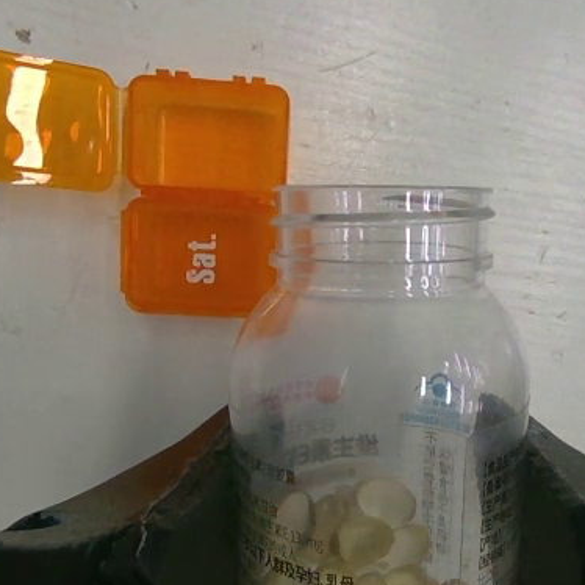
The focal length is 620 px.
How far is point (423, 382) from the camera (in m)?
0.09
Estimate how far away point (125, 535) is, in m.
0.07
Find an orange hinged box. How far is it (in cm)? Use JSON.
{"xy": [0, 116], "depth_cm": 13.3}
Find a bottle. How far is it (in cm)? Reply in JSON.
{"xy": [380, 374], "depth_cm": 9.1}
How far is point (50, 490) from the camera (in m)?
0.18
